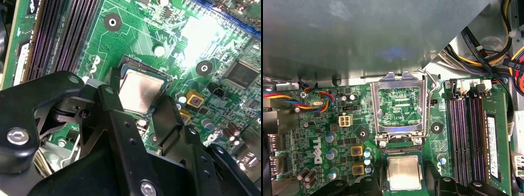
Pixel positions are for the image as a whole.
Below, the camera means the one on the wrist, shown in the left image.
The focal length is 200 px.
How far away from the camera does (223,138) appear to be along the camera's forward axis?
0.185 meters

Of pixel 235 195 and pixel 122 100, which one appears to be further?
pixel 122 100

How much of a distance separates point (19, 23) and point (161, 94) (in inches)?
4.15

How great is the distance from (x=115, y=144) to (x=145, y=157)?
1.2 cm

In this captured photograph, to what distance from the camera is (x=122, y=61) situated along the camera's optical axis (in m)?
0.151

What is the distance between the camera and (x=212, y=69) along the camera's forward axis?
0.153m

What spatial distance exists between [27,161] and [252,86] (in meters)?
0.164

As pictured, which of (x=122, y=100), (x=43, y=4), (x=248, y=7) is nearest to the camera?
(x=248, y=7)

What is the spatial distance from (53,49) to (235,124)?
6.41 inches

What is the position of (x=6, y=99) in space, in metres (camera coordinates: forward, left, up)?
(0.075, 0.047, -0.001)

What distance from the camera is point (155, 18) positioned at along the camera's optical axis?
0.137 m

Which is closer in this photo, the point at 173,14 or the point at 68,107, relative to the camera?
the point at 68,107

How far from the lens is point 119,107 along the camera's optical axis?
0.335 ft

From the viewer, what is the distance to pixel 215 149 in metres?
0.119

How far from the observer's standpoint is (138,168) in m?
0.069

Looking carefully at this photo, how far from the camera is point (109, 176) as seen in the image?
0.068m

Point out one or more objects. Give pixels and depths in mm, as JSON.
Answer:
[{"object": "cpu", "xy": [139, 91], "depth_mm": 155}]

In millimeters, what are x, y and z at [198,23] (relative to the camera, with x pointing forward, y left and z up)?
(138, -46, 50)
